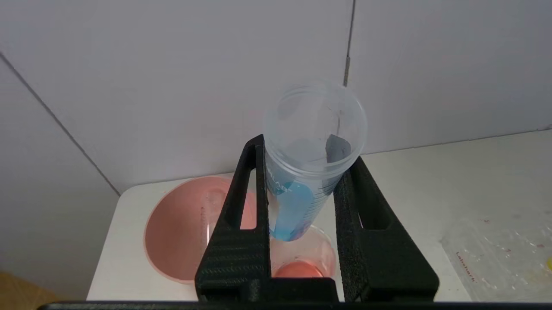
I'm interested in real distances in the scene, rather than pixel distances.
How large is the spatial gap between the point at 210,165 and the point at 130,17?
0.845 ft

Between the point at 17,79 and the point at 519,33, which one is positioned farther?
the point at 519,33

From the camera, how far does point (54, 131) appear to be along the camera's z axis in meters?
0.382

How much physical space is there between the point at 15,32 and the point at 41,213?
364mm

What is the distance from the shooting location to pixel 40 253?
2.048 ft

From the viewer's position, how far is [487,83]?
417 mm

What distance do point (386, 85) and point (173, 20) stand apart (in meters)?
0.292

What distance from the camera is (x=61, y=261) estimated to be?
0.667 m

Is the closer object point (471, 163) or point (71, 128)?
point (71, 128)

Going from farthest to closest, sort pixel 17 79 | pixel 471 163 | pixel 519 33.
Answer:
pixel 471 163, pixel 519 33, pixel 17 79

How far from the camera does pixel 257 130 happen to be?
43.5 cm

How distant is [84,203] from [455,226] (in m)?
0.624

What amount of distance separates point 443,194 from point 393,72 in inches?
8.37

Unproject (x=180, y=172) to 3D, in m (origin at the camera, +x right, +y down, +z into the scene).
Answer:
(-0.162, 0.034, 0.487)

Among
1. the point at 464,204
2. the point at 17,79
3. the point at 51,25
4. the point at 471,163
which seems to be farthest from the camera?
the point at 471,163

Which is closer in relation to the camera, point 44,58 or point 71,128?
point 44,58

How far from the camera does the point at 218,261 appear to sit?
7.1 centimetres

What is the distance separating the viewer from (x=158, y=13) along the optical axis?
0.966 ft

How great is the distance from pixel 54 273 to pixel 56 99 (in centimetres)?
59.0

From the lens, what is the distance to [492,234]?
379 mm

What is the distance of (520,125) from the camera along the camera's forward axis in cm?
49.8

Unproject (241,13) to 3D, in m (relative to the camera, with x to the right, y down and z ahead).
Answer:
(-0.035, -0.154, 0.304)

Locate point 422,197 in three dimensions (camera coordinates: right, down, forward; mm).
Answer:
(237, 71, 438)
